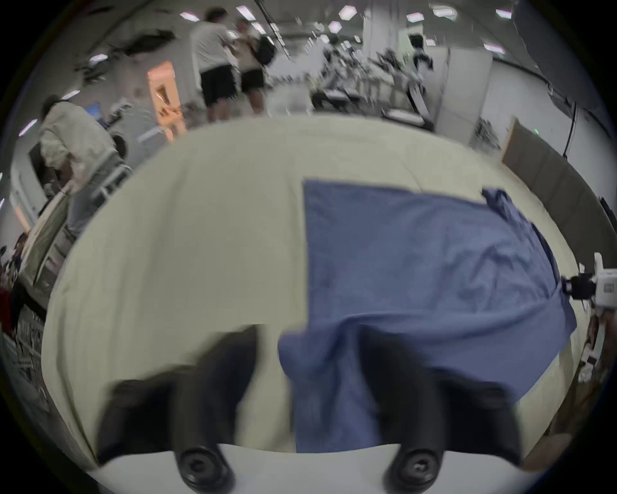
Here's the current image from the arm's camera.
**I'm checking: the surface at (304, 306) further than 40 centimeters from the camera?**
no

**quick check: the surface at (223, 228) or the surface at (218, 324) closer to cam?**
the surface at (218, 324)

**Depth reading at the surface at (213, 232) in centimetres?**
around 22.5 centimeters

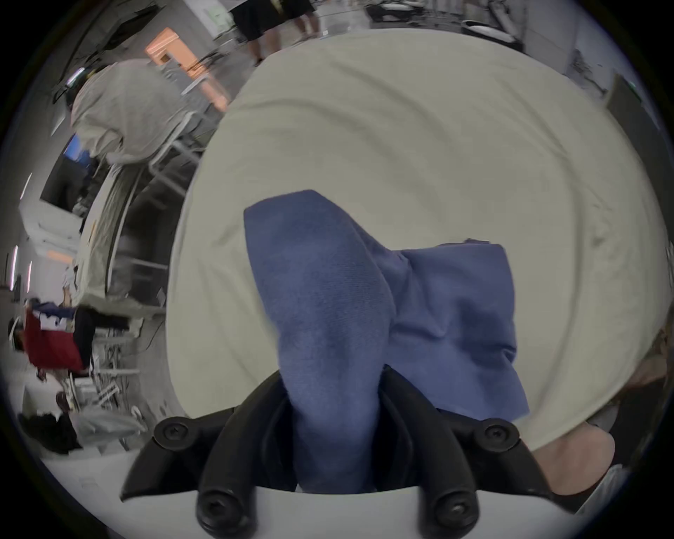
**I'm checking: the surface at (263, 358) further than 40 centimeters from the camera?**
no

**quick check: the surface at (348, 133) or the surface at (232, 153) closer to cam?**
the surface at (348, 133)

**Depth reading at the surface at (195, 237) in centimetres?**
around 26.2 centimeters

